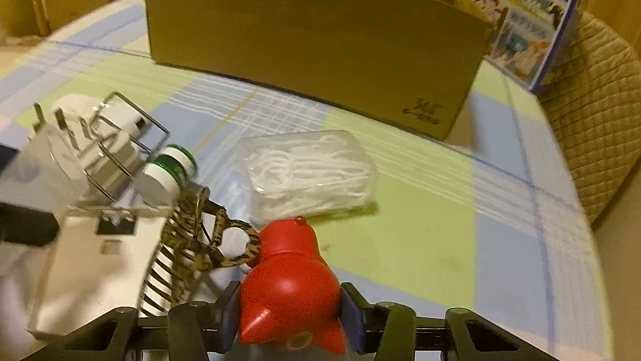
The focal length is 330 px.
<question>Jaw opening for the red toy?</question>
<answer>1.5 inches</answer>
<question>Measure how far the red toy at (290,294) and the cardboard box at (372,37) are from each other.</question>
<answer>8.9 inches or so.</answer>
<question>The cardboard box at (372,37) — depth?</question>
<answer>The camera is 9.7 inches from the cardboard box at (372,37).</answer>
